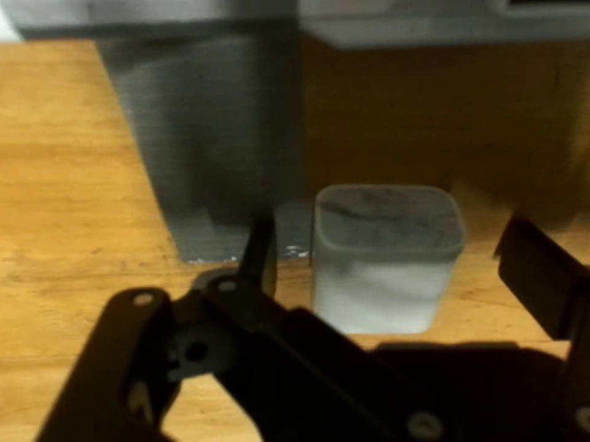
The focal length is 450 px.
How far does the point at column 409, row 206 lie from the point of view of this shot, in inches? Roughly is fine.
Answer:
Roughly 5in.
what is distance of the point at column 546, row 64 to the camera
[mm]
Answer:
Roughly 111mm.
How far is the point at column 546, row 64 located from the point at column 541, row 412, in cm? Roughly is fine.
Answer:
Roughly 8cm.
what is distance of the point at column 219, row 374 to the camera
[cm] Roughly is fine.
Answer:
Roughly 12cm.
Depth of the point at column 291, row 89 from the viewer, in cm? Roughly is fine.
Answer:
Roughly 12cm.
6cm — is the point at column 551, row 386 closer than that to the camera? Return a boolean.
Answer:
False
